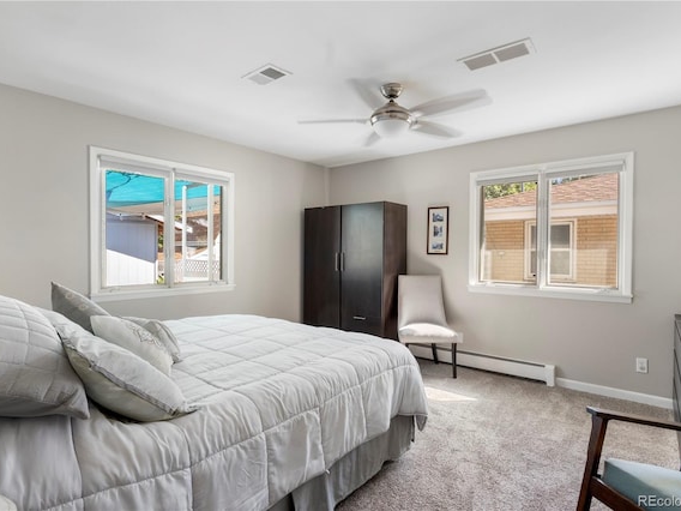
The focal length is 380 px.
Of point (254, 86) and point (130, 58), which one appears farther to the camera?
point (254, 86)

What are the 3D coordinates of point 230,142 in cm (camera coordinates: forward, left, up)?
(433, 125, 129)

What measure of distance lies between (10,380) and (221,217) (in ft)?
11.4

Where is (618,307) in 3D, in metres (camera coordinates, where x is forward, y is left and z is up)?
(3.55, -2.52, -0.47)

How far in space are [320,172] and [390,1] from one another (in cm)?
367

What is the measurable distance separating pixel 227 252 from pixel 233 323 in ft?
5.17

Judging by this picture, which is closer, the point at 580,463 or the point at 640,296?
the point at 580,463

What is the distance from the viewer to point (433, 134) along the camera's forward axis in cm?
331

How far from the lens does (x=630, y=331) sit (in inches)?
138

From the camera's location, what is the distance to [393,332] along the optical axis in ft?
15.1

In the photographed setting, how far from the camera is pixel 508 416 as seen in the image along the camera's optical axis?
3.08 meters

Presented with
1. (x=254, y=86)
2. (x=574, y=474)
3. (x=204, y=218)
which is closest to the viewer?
(x=574, y=474)

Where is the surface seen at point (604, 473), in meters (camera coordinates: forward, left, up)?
(1.56, -1.06, -0.87)

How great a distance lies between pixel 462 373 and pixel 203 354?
3047mm

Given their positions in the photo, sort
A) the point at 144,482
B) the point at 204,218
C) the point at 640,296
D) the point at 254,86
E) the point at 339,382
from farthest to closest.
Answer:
1. the point at 204,218
2. the point at 640,296
3. the point at 254,86
4. the point at 339,382
5. the point at 144,482

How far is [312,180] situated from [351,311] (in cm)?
197

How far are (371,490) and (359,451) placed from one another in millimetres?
230

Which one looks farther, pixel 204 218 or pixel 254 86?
pixel 204 218

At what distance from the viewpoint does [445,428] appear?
285 centimetres

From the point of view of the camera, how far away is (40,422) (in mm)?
1095

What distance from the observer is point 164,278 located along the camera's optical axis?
386cm

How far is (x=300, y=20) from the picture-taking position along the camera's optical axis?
208 centimetres

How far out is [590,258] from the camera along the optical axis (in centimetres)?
377
